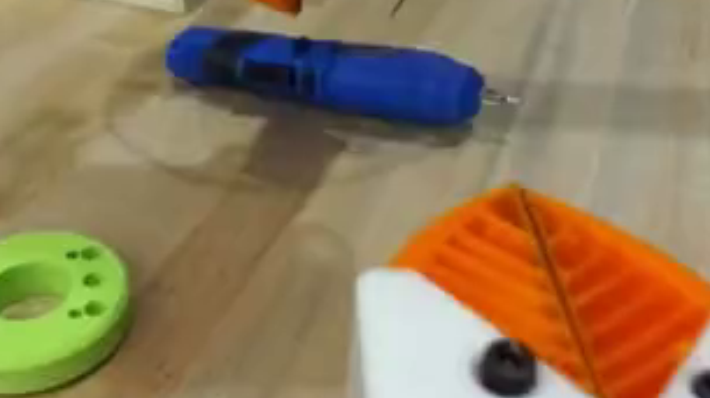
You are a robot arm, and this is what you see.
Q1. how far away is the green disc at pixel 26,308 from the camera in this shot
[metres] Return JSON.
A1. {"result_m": 0.389}

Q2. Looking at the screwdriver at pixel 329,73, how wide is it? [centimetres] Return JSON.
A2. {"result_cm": 4.3}

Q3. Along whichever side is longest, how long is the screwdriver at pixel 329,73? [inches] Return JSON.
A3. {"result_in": 8.1}

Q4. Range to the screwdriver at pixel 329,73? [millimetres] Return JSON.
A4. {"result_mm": 523}

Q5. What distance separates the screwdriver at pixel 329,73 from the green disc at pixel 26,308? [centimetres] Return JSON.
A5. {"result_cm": 22.9}

